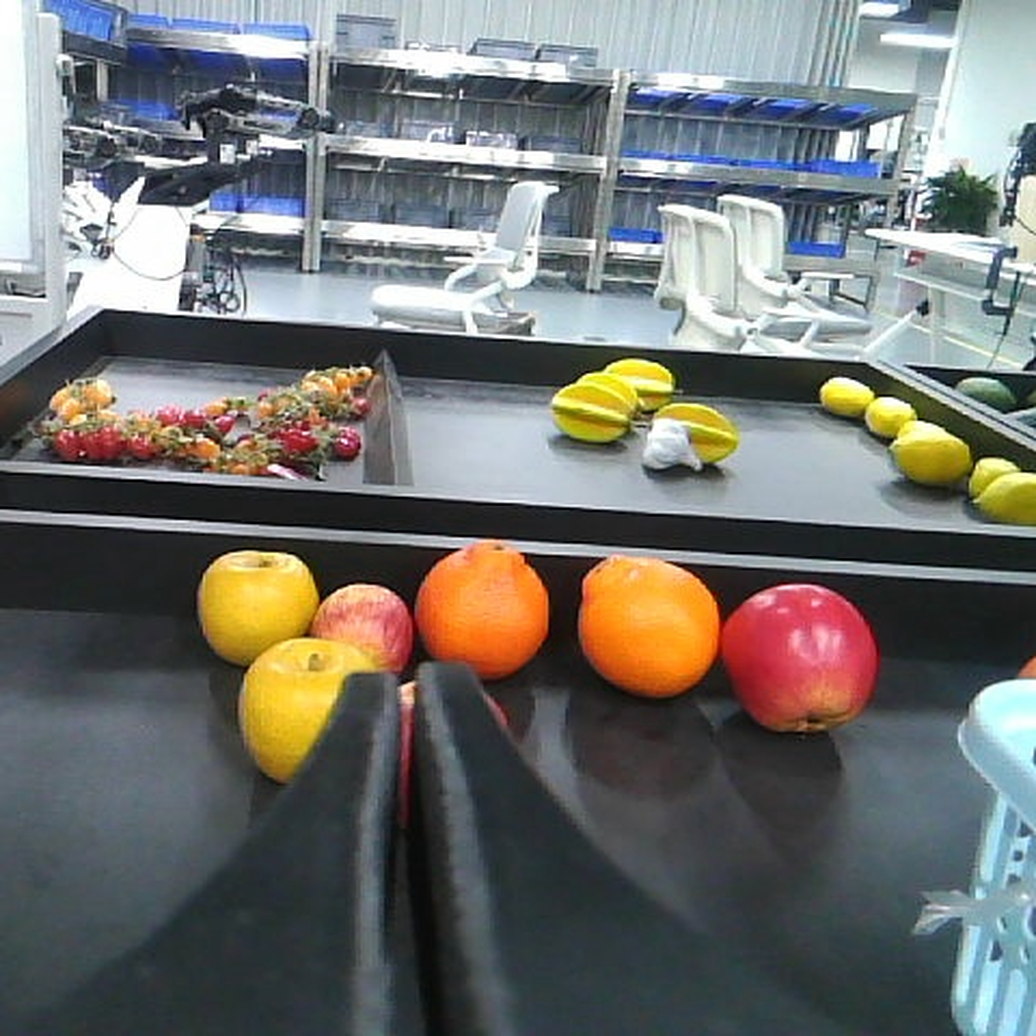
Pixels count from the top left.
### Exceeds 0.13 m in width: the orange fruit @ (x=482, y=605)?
No.

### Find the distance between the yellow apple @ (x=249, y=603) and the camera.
0.694 m.

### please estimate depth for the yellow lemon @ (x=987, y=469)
1.159 m.

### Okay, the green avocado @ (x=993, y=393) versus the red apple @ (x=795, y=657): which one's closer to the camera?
The red apple.

